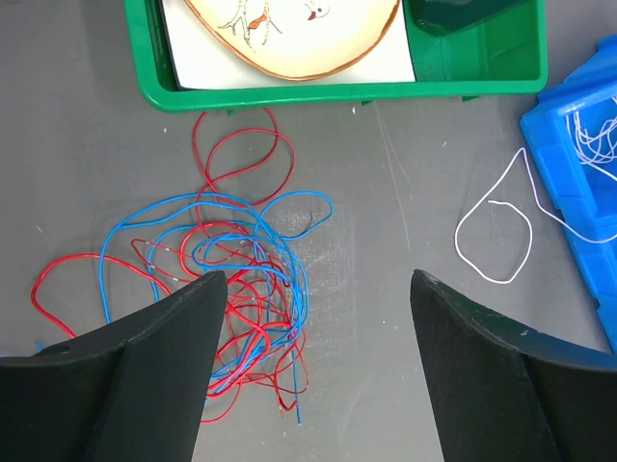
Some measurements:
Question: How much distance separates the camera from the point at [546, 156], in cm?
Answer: around 42.1 cm

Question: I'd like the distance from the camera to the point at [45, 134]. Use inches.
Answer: around 10.1 in

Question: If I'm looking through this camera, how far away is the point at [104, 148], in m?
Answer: around 0.273 m

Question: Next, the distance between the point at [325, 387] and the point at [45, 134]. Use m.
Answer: around 0.311 m

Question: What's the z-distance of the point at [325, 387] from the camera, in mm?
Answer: around 361 mm

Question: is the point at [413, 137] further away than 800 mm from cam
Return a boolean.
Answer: false

